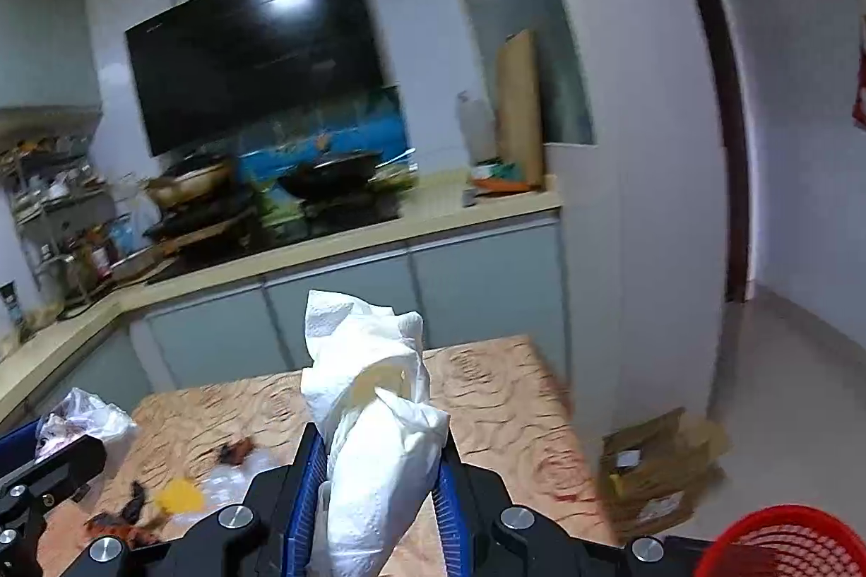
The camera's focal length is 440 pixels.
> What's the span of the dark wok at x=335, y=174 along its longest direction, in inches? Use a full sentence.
At full length, the dark wok at x=335, y=174 measures close to 10.7 inches.
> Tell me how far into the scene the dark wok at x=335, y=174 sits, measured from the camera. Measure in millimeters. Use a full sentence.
Along the camera's viewing axis, the dark wok at x=335, y=174 is 1086 millimeters out.
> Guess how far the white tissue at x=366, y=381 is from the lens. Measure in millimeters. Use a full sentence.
From the viewpoint of this photo, the white tissue at x=366, y=381 is 105 millimeters away.
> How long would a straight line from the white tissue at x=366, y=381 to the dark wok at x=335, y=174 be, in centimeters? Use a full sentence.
distance from the white tissue at x=366, y=381 to the dark wok at x=335, y=174 is roughly 107.3 centimeters
